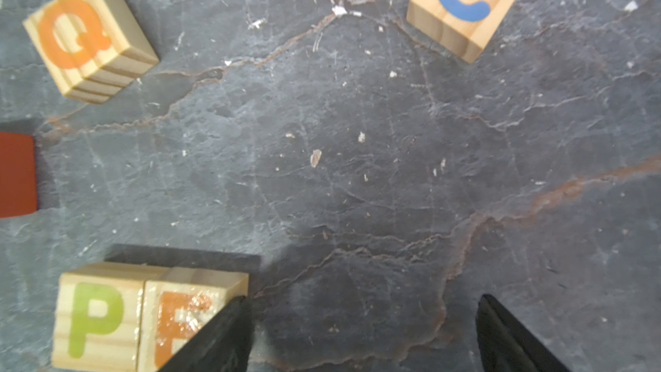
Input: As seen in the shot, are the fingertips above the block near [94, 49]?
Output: No.
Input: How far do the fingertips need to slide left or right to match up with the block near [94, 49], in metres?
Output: It comes to 0.097 metres to the left.
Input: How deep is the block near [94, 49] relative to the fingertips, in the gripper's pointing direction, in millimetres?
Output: 41 millimetres ahead.
